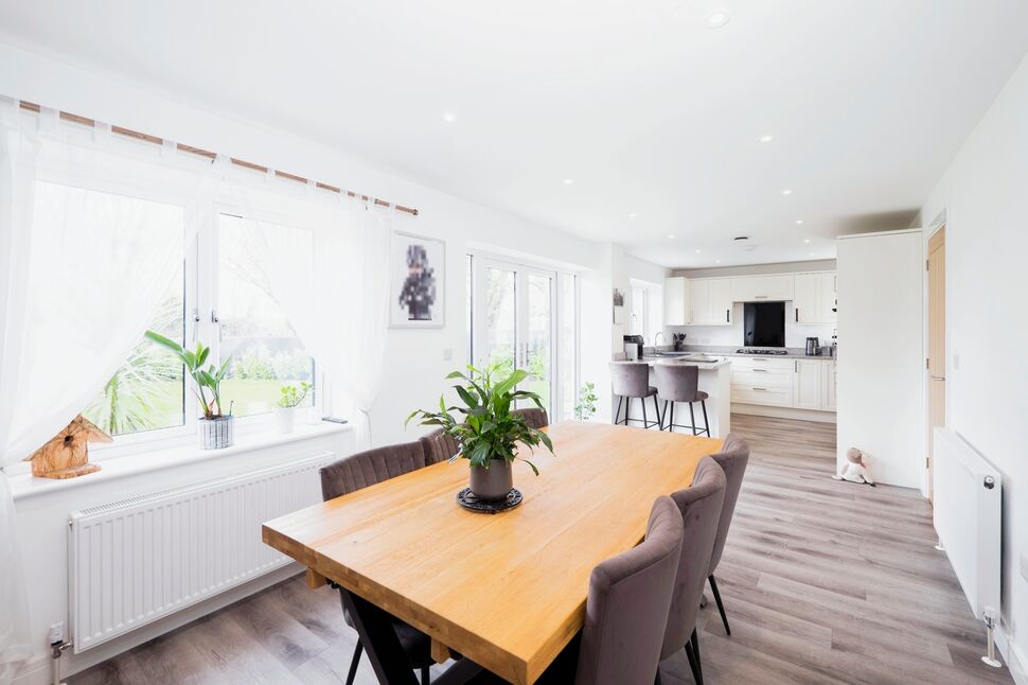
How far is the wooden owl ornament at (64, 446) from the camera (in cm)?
192.4
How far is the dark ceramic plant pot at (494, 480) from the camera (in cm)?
160.2
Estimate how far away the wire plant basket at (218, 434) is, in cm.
232.0
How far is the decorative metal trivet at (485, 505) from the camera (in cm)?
160.5
